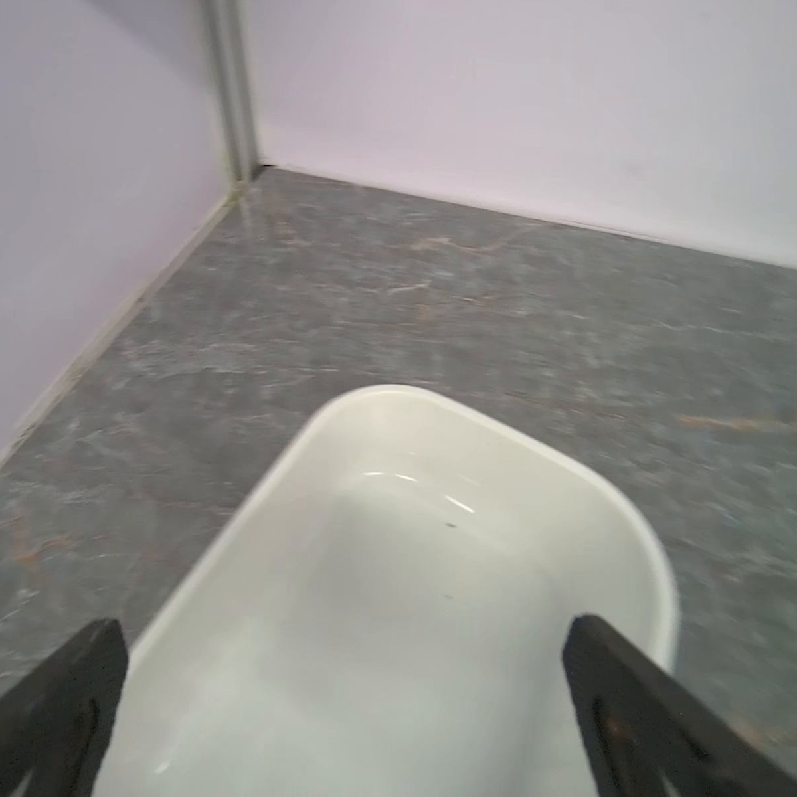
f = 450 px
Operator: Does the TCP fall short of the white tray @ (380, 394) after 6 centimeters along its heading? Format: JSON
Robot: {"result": true}
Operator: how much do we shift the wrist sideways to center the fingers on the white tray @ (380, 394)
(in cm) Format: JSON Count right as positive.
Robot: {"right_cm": 2.6}
